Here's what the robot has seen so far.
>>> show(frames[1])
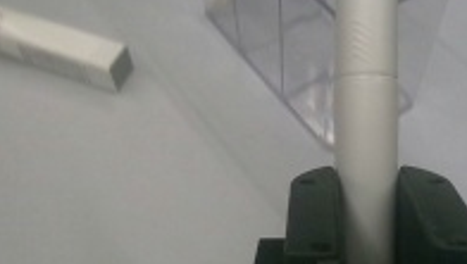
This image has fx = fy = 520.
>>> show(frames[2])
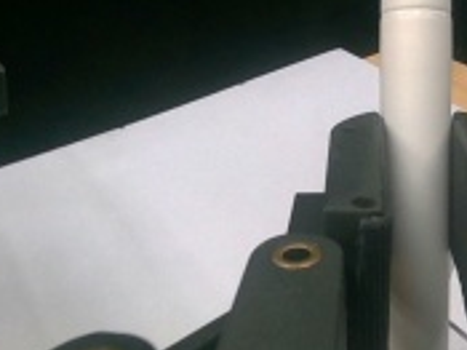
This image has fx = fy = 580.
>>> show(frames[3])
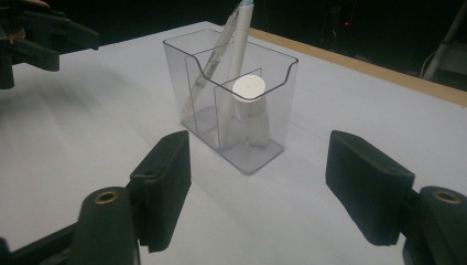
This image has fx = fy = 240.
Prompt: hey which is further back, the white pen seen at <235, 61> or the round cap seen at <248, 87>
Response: The white pen

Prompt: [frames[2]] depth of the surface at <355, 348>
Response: 3.1 inches

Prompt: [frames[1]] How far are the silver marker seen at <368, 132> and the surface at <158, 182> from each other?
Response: 6.8 inches

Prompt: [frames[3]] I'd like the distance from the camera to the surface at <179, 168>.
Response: 3.2 inches

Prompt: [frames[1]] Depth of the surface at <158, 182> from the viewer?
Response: 10.0 inches

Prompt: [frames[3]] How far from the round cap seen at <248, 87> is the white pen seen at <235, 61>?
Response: 2.1 inches

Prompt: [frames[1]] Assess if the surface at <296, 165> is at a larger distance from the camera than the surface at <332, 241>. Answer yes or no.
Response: Yes

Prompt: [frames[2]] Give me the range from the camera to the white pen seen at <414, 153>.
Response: 3.8 inches

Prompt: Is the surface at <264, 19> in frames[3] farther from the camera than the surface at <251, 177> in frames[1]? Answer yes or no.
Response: Yes

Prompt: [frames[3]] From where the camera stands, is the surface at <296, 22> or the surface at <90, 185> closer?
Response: The surface at <90, 185>

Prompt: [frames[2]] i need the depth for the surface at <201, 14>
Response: 30.6 inches

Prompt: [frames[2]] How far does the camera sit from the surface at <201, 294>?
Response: 14.5 inches

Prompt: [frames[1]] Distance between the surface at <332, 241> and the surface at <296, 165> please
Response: 7.1 inches

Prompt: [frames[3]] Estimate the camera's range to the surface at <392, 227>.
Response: 2.6 inches

